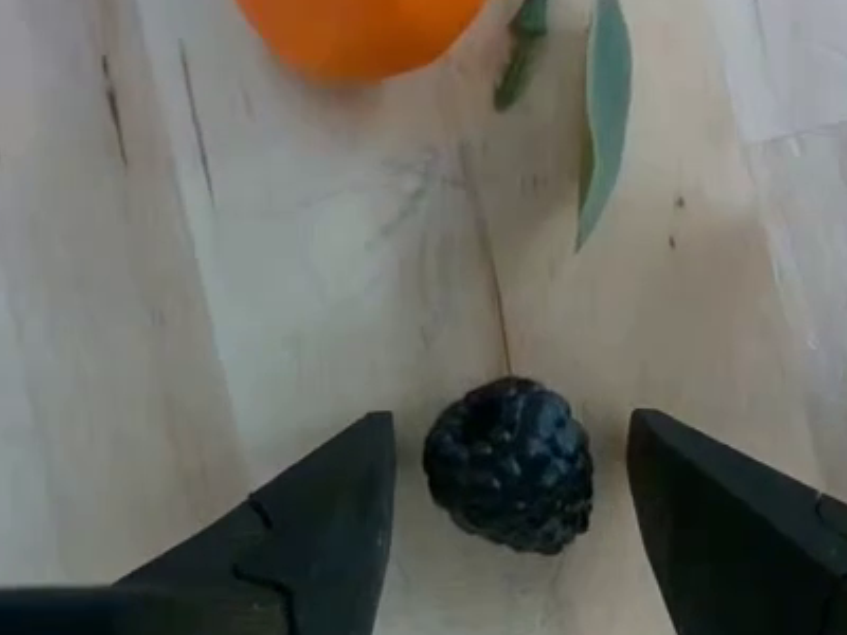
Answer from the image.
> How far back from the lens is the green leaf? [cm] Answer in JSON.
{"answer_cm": 10.9}
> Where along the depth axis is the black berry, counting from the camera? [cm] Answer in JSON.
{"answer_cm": 9.0}
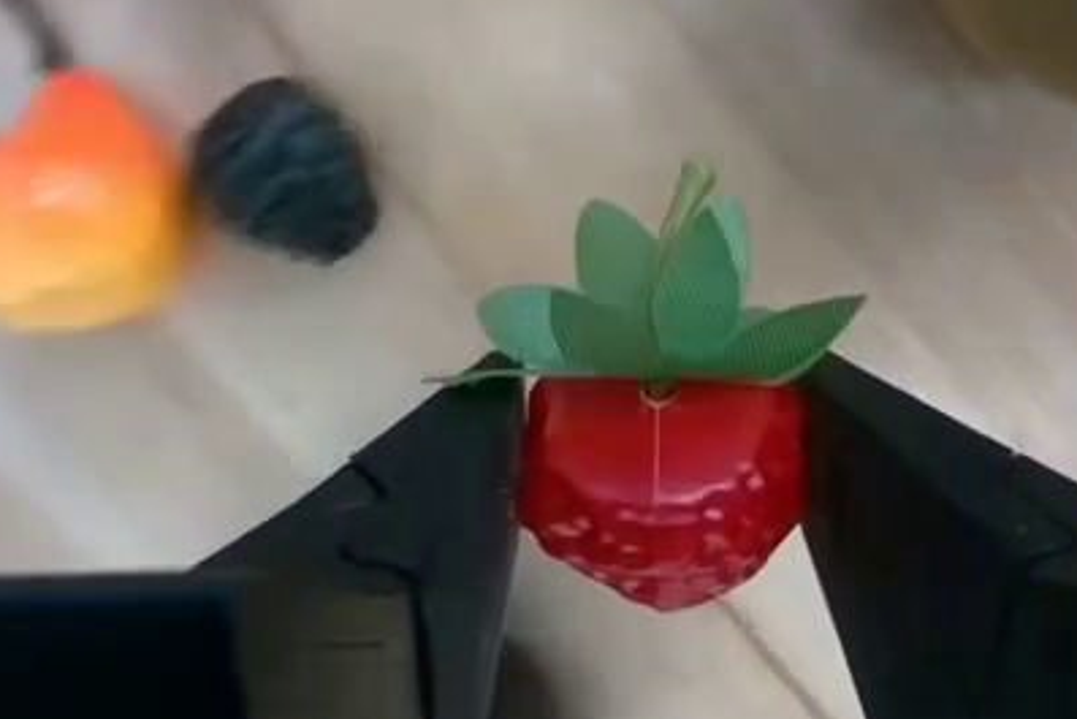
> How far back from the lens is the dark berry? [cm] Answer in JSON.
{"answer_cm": 11.5}
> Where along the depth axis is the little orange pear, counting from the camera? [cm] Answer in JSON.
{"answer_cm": 11.2}
